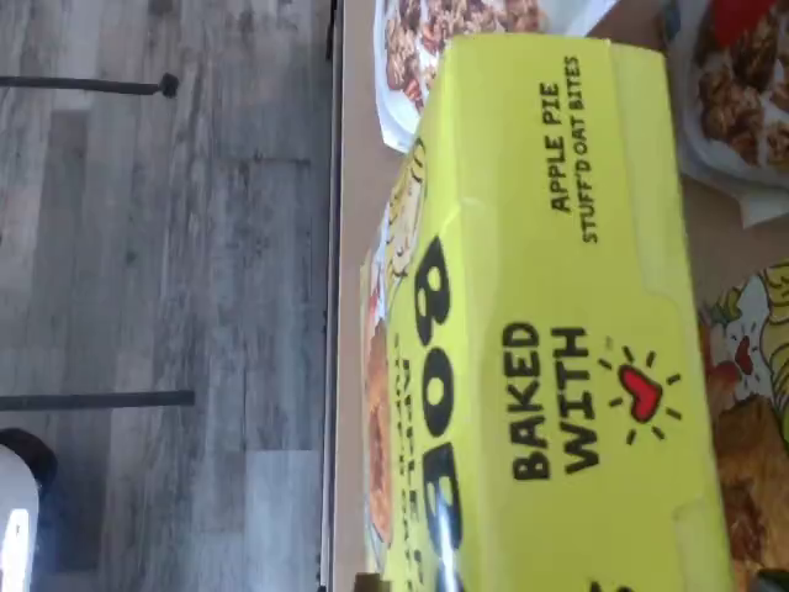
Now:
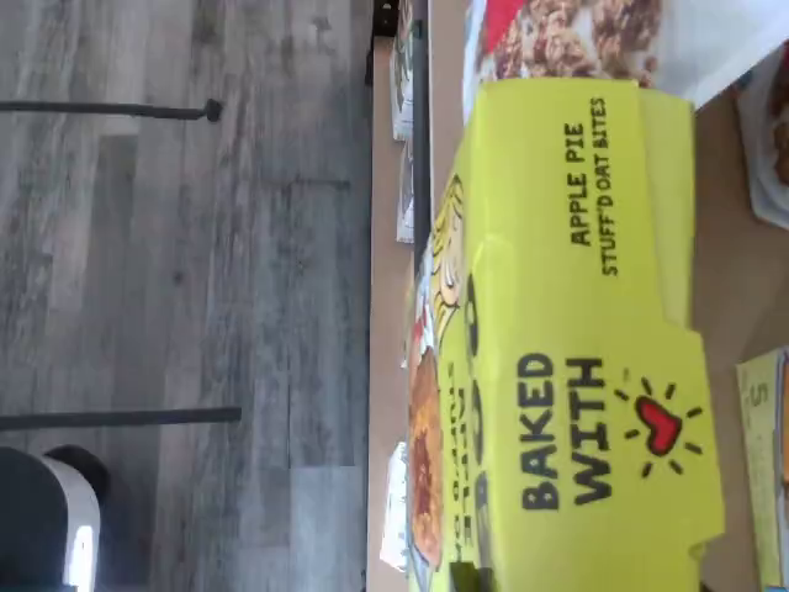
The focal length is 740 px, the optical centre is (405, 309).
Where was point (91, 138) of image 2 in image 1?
[43, 114]
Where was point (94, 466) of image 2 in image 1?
[37, 450]
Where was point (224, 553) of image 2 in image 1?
[177, 538]
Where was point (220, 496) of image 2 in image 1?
[172, 481]
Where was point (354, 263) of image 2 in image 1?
[314, 243]
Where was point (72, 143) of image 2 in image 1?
[22, 119]
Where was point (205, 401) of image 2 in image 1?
[158, 384]
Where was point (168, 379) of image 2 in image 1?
[119, 361]
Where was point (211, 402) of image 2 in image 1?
[164, 386]
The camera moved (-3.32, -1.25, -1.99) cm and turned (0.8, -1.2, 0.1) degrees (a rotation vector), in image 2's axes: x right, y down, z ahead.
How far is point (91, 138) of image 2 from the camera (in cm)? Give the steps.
Same point in image 1: (43, 114)
Lens distortion: small
Corrected for the turn = (43, 114) rotated by (-0.8, 1.2, -0.1) degrees = (63, 127)
Parallax in x = 63 - 91 = -28 px
Pixels from centre = 63 - 405 = -342 px
Depth = (focal length · move right - pixels from centre · move ahead) / parallax = (740 · (-3.32) - (-342) · (-1.99)) / (-28) = (-2456.8 - 680.58) / (-28) = -3137.38 / (-28) = 112.0 cm
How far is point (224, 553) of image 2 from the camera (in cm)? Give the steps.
Same point in image 1: (177, 538)
Lens distortion: small
Corrected for the turn = (177, 538) rotated by (-0.8, 1.2, -0.1) degrees = (193, 548)
Parallax in x = 193 - 224 = -31 px
Pixels from centre = 193 - 405 = -212 px
Depth = (focal length · move right - pixels from centre · move ahead) / parallax = (740 · (-3.32) - (-212) · (-1.99)) / (-31) = (-2456.8 - 421.88) / (-31) = -2878.68 / (-31) = 92.9 cm
